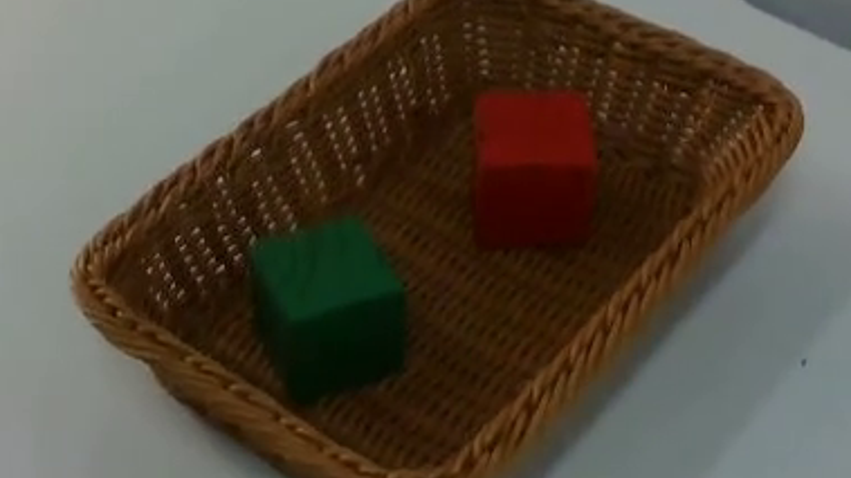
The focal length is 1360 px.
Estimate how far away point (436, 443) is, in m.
0.541
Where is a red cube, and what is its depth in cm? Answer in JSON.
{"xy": [535, 185], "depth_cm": 58.5}
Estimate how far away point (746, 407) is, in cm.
56.5
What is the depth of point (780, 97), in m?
0.596
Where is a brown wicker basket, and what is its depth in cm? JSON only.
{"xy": [510, 331], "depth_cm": 58.3}
